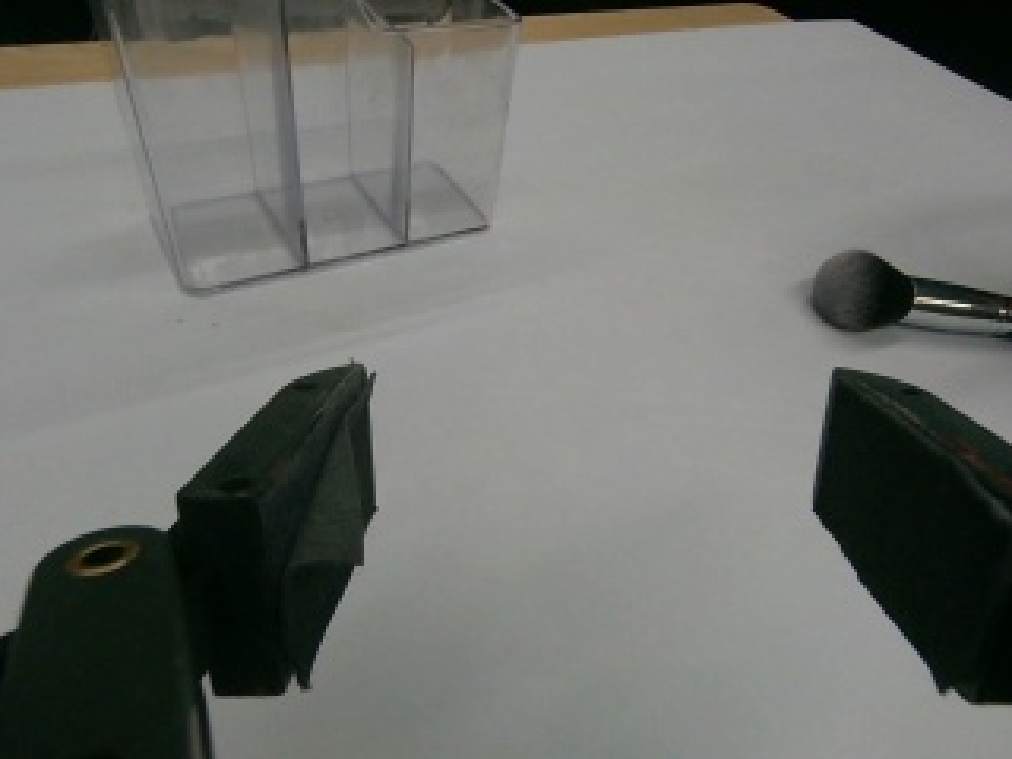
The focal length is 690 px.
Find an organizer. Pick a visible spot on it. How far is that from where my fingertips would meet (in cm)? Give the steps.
Where the fingertips would meet: at (591, 419), depth ≈ 11.2 cm
Organizer: at (314, 143), depth ≈ 22.6 cm
Ahead = object depth - fingertip depth = 22.6 - 11.2 = 11.4 cm
Right of the fingertips ≈ -8.1 cm
Down from the fingertips ≈ -8.4 cm
Distance = sqrt(ahead^2 + right^2 + down^2) = sqrt(11.4^2 + (-8.1)^2 + (-8.4)^2) = 16.3 cm
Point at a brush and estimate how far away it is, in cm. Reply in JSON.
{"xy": [962, 311], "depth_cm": 28.5}
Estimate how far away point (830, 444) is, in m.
0.097
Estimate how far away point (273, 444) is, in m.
0.077
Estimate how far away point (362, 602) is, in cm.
17.0
